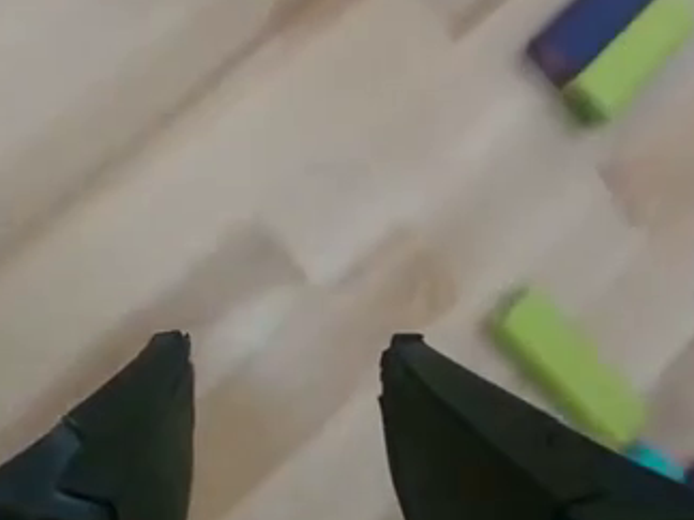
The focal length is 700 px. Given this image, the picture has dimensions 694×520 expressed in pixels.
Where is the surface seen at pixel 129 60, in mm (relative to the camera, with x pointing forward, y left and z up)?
(289, 95, 87)

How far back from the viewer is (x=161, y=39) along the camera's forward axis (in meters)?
0.29

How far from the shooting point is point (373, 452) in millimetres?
304

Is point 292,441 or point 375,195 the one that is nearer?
point 292,441

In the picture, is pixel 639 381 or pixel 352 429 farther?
pixel 639 381

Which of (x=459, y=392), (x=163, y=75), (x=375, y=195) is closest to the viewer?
(x=459, y=392)

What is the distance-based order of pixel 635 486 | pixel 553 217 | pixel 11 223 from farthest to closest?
pixel 553 217
pixel 11 223
pixel 635 486

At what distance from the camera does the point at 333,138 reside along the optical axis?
0.31 metres

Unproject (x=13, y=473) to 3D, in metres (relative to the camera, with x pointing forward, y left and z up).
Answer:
(0.060, 0.030, -0.020)

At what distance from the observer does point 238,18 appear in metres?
0.31

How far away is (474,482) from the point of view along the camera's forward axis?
3.07 inches

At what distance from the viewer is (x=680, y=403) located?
13.91 inches

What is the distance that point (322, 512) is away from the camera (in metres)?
0.29

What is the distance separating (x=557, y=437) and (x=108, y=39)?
270 mm

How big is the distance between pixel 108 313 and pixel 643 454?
0.799ft

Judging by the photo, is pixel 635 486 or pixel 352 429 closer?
pixel 635 486

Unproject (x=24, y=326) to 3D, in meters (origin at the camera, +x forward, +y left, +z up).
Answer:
(0.264, 0.130, -0.027)

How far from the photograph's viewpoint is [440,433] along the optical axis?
0.09m

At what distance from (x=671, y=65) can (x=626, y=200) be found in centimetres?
7.7

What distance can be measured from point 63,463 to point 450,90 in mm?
300

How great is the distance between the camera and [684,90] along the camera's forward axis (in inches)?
14.81

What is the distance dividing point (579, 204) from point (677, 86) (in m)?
0.09

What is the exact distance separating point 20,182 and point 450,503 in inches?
9.59
